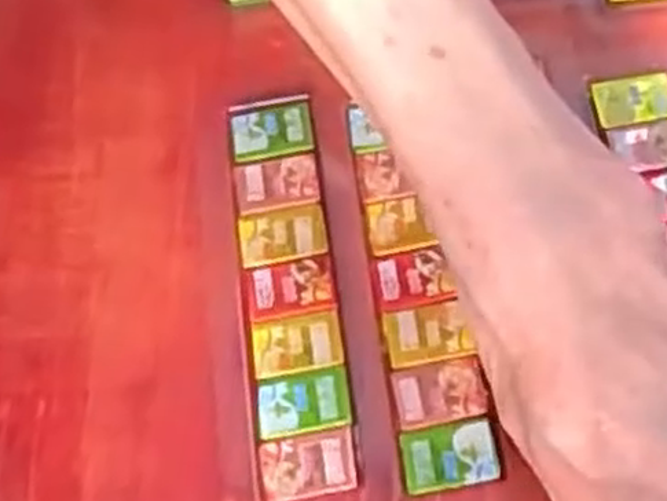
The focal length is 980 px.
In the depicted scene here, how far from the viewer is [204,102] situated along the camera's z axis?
1.072 ft

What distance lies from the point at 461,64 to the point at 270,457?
0.409ft

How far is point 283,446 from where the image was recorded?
0.917 feet

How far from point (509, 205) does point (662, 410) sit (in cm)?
5.1

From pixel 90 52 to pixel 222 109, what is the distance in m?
0.05

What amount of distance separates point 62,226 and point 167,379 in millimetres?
63

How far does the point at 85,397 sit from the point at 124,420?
0.01 meters

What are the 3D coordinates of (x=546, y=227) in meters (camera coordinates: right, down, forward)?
(0.045, -0.005, 0.205)

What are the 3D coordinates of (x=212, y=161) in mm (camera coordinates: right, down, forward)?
(-38, -29, 317)

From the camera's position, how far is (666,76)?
0.30 meters

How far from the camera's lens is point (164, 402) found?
29.6 centimetres

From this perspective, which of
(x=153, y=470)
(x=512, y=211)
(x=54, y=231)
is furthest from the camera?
(x=54, y=231)

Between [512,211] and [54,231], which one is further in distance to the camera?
[54,231]

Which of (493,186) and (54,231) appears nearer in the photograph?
(493,186)

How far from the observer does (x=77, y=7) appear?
1.142ft

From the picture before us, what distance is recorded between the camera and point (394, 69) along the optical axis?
21.7cm

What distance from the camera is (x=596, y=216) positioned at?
0.21m

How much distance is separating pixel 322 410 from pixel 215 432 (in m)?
0.03

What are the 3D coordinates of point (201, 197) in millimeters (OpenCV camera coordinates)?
(-41, -17, 314)

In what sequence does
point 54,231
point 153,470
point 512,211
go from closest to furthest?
1. point 512,211
2. point 153,470
3. point 54,231

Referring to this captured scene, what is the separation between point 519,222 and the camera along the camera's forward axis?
0.20 m

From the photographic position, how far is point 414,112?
21.4 centimetres

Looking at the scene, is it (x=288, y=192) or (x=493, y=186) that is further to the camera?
(x=288, y=192)
